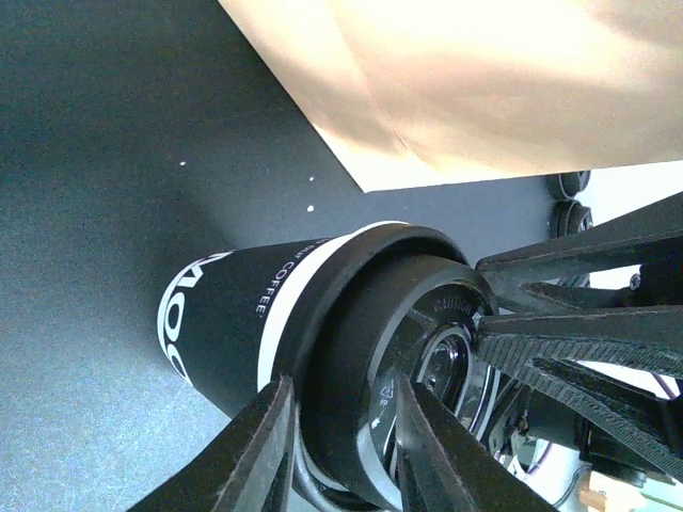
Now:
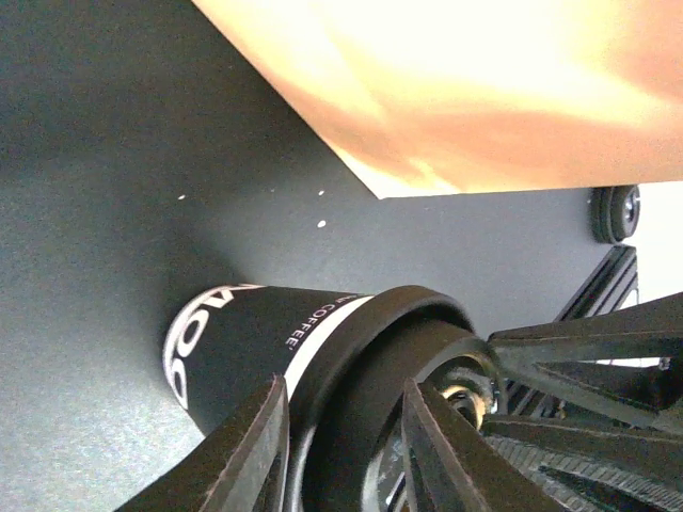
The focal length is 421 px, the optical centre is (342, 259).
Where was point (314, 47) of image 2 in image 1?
[315, 28]
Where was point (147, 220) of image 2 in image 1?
[146, 182]
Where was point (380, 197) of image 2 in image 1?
[365, 191]
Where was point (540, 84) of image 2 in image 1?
[521, 59]
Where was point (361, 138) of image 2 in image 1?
[352, 123]
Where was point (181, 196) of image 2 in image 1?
[181, 163]
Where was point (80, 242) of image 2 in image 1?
[80, 196]
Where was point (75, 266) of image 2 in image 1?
[73, 219]
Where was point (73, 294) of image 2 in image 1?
[68, 247]
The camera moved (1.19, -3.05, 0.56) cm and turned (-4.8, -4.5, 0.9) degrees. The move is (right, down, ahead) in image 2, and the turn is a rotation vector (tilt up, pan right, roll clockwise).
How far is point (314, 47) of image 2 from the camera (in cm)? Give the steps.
Same point in image 1: (315, 28)
Lens distortion: small
Corrected for the turn = (315, 28) rotated by (4.8, 4.5, -0.9) degrees = (343, -19)
Parallax in y = -19 - 47 = -66 px
Pixels from centre = -19 - 259 = -278 px
Depth = (focal length * move down - pixels from centre * move ahead) / parallax = (421 * (-3.05) - (-278) * 0.56) / (-66) = (-1284.05 - (-155.68)) / (-66) = -1128.37 / (-66) = 17.1 cm
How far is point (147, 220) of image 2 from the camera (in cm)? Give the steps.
Same point in image 1: (146, 182)
Lens distortion: small
Corrected for the turn = (146, 182) rotated by (4.8, 4.5, -0.9) degrees = (180, 151)
Parallax in y = 151 - 220 = -69 px
Pixels from centre = 151 - 259 = -108 px
Depth = (focal length * move down - pixels from centre * move ahead) / parallax = (421 * (-3.05) - (-108) * 0.56) / (-69) = (-1284.05 - (-60.48)) / (-69) = -1223.57 / (-69) = 17.7 cm
